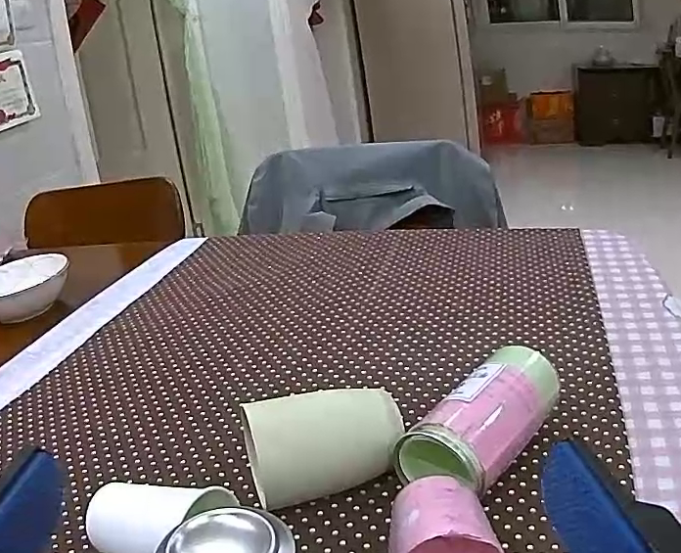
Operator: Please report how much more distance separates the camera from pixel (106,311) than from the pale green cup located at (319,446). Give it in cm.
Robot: About 39.2 cm
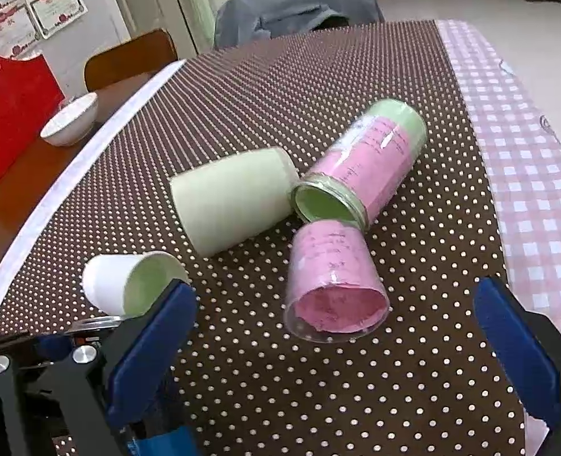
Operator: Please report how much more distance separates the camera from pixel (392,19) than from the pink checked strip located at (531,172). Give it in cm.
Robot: About 231.3 cm
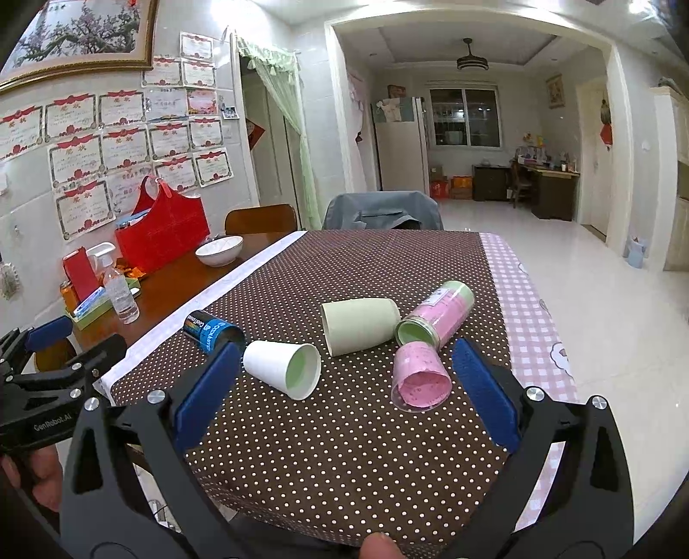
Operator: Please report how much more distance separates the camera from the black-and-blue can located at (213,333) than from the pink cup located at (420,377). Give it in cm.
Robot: About 9.0 cm
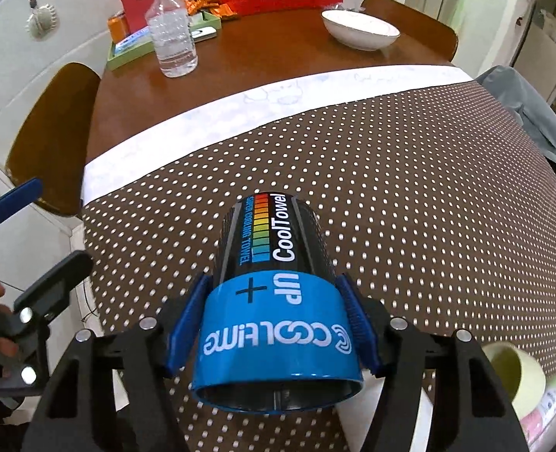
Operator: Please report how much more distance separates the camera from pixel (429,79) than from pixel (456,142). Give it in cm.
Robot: About 7.5 cm
